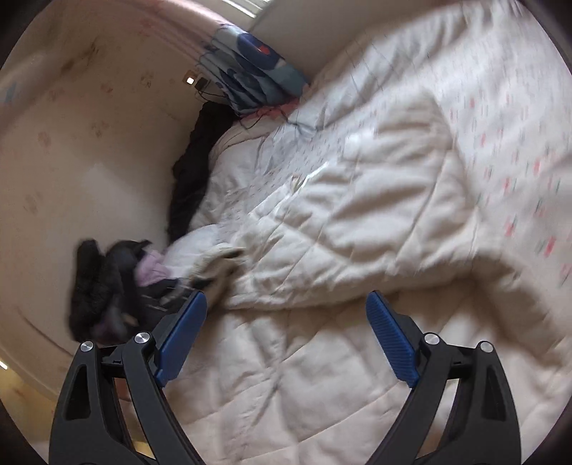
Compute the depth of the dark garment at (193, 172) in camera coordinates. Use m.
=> 0.848 m from the camera.
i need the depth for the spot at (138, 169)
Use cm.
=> Close to 91.8 cm.
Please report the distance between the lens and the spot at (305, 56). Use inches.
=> Looks like 28.3 in.
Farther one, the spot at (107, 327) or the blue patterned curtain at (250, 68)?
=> Looks like the blue patterned curtain at (250, 68).
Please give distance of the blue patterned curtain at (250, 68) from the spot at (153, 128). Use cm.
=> Close to 69.5 cm.
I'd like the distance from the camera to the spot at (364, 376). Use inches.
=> It's about 5.8 in away.
